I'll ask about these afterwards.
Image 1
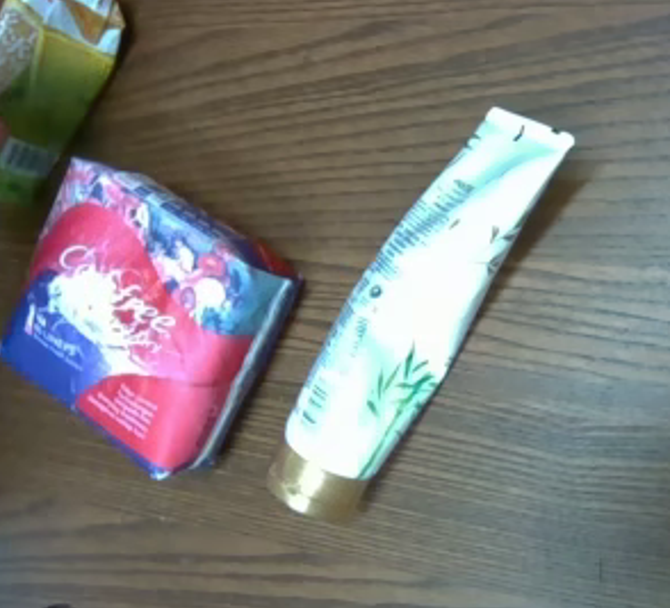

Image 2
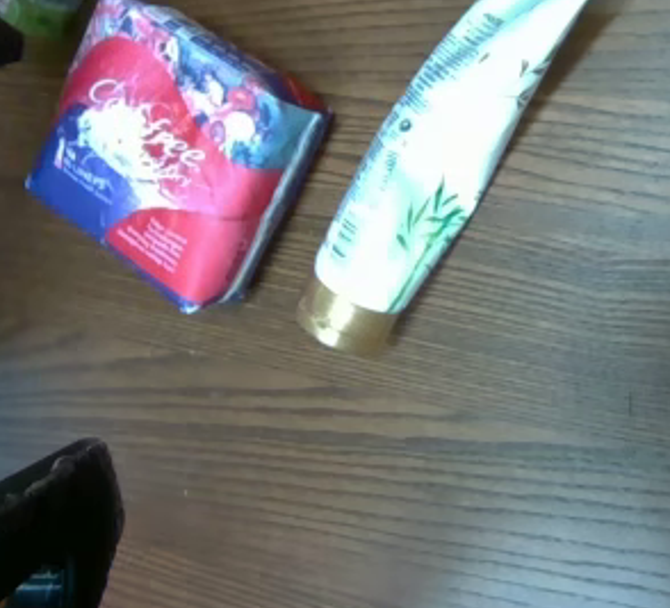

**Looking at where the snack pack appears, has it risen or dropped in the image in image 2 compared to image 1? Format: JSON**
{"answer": "risen"}

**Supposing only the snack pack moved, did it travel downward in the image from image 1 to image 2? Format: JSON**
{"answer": "no"}

